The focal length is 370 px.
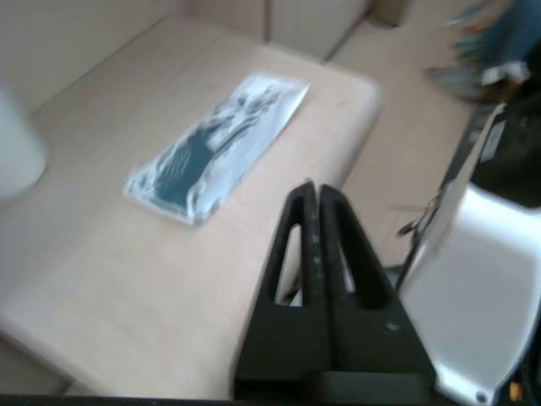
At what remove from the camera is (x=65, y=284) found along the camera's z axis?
12.92 inches

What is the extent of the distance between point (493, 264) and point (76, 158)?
41.3cm

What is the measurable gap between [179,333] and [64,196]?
190mm

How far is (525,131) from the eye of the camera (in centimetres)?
25.8

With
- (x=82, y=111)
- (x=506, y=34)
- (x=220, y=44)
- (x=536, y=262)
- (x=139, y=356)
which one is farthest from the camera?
(x=506, y=34)

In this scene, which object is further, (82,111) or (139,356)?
(82,111)

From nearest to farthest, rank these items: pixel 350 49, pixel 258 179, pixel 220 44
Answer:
pixel 258 179 → pixel 220 44 → pixel 350 49

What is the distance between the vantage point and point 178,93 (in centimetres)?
47.5

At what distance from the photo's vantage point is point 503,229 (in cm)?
23.9

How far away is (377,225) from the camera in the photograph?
1.22m

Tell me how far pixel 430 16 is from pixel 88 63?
76.32 inches

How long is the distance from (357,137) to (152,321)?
1.019 ft

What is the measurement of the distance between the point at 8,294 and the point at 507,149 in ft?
1.36

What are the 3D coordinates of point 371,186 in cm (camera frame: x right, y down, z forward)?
(36.3, -5.9, 130.7)

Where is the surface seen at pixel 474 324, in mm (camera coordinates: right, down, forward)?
(179, 107, 312)

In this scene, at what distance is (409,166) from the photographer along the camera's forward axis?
1.36 meters

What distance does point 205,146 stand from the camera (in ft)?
1.39

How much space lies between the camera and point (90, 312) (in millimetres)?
316

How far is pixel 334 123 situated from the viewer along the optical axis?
0.45 meters

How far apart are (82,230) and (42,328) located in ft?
0.30

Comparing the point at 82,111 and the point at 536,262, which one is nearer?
the point at 536,262

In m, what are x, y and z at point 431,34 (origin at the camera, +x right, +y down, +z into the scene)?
(0.810, -0.840, 1.809)

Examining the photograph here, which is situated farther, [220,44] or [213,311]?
[220,44]
